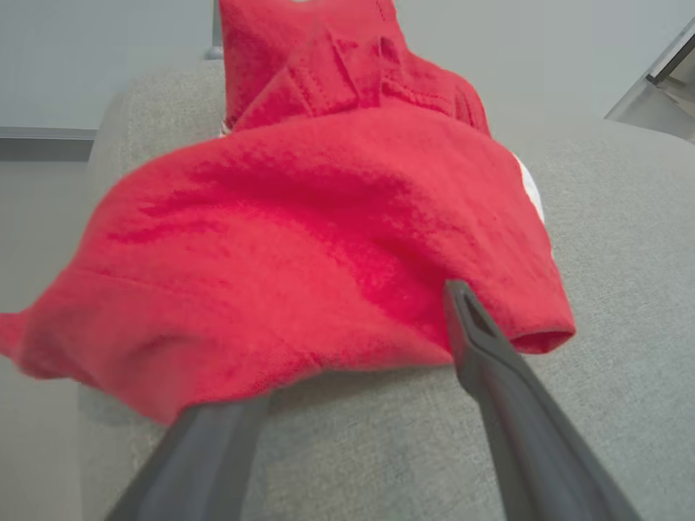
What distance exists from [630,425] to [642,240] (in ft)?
0.61

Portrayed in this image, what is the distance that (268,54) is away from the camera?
16.3 centimetres

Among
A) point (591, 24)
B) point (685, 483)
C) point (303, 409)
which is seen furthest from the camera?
point (591, 24)

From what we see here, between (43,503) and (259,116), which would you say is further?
(43,503)

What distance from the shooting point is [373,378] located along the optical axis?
0.499 ft

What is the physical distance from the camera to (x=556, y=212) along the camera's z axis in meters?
0.28

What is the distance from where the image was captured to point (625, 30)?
2.305 feet

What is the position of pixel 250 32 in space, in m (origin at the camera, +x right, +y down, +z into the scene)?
(-0.044, -0.104, 0.162)

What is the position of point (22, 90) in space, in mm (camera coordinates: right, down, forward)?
(-446, -233, 480)

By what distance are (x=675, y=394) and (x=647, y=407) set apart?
0.100 ft

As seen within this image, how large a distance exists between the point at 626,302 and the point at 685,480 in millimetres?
108

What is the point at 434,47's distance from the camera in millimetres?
617

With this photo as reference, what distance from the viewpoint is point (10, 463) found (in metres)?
0.33

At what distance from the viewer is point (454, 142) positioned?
15.2cm

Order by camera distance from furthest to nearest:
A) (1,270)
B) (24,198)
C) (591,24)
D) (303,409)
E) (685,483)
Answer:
1. (591,24)
2. (24,198)
3. (1,270)
4. (685,483)
5. (303,409)

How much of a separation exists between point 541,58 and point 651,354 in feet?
2.35

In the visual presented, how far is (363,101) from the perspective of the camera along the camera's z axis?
0.16 m

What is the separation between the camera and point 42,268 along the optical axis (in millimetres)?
455

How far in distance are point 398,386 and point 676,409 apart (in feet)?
0.56

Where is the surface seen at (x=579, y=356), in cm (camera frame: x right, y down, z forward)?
(12.8, 5.3, 19.0)

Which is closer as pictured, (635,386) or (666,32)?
(635,386)

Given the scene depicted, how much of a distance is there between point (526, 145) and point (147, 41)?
508mm

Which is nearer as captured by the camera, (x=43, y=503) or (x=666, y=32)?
(x=43, y=503)
